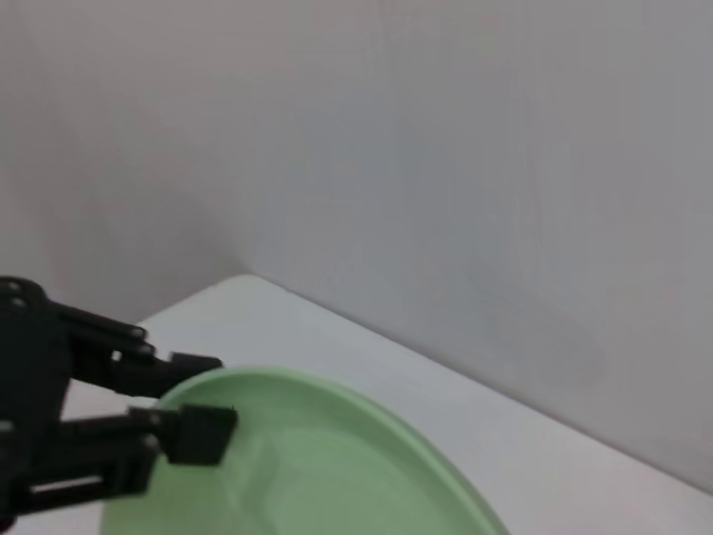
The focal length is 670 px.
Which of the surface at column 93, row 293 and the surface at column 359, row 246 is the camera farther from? The surface at column 93, row 293.
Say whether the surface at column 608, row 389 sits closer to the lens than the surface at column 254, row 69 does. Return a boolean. True
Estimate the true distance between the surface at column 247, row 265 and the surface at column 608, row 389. 41.9 centimetres.
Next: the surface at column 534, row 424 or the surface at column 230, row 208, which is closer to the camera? The surface at column 534, row 424.
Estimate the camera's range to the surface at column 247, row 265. 74.9 centimetres.
